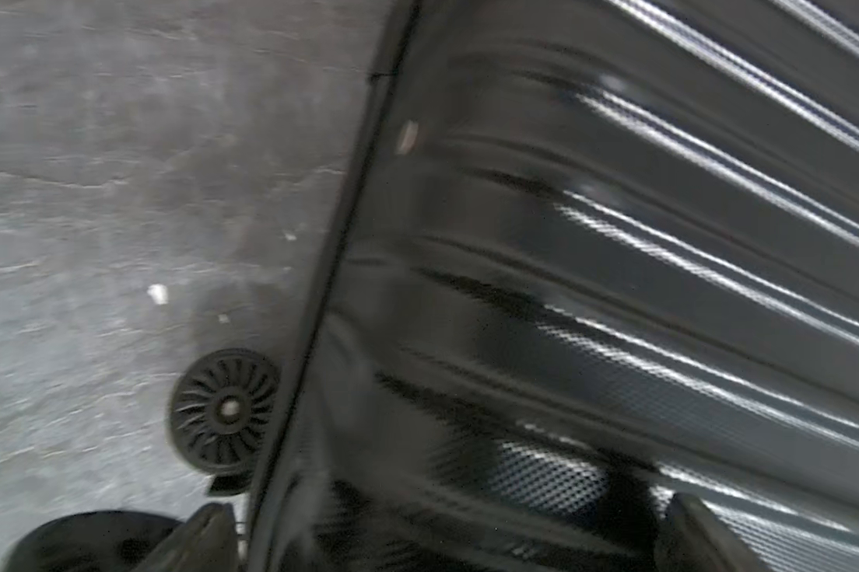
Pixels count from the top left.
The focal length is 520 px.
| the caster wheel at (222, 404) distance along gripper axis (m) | 0.142 |
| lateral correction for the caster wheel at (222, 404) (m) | 0.114 to the left |
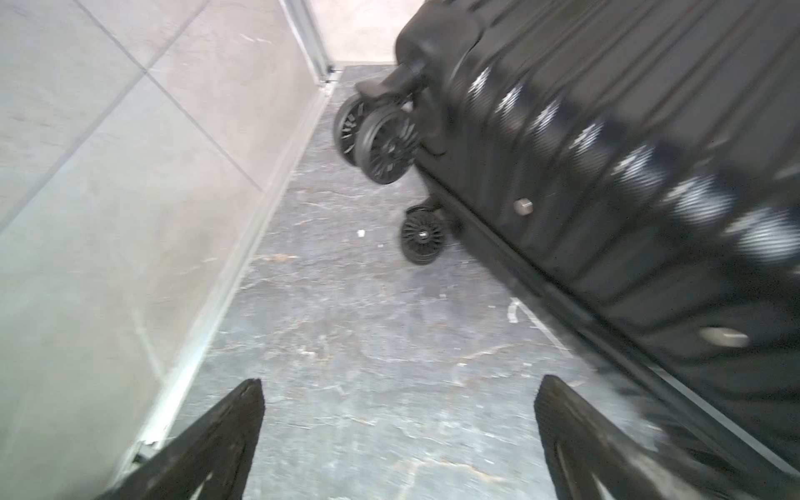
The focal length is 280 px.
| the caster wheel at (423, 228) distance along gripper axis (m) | 0.219 |
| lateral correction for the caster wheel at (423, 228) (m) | 0.027 to the right |
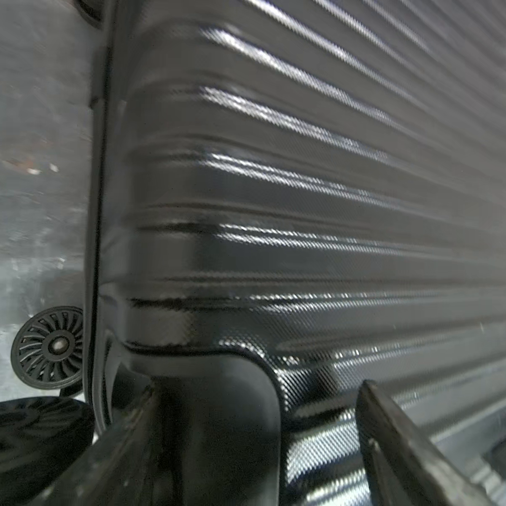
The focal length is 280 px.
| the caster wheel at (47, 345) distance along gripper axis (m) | 0.107 |
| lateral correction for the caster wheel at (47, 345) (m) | 0.172 to the left |
